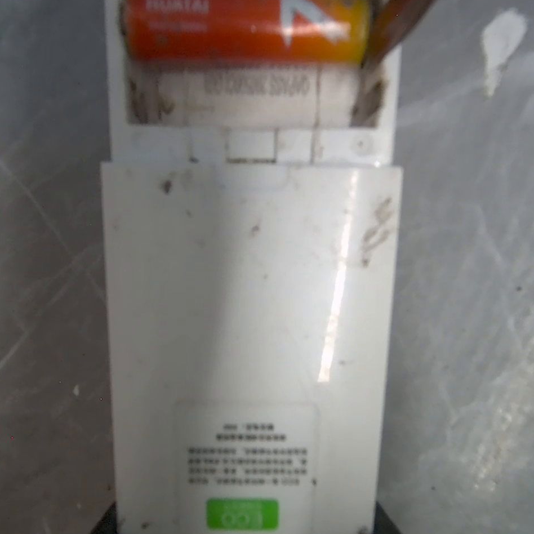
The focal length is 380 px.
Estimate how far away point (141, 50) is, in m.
0.067
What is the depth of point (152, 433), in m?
0.077
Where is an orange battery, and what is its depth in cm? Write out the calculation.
Position in the image: (185, 22)
Endpoints: (121, 22), (370, 27)
Apparent size = √((370 - 121)² + (27 - 22)²) = 249 px
True size ≈ 4.3 cm
Distance = focal length · true size / apparent size = 380 · 4.3 / 249 = 6.6 cm
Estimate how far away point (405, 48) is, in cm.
7.7
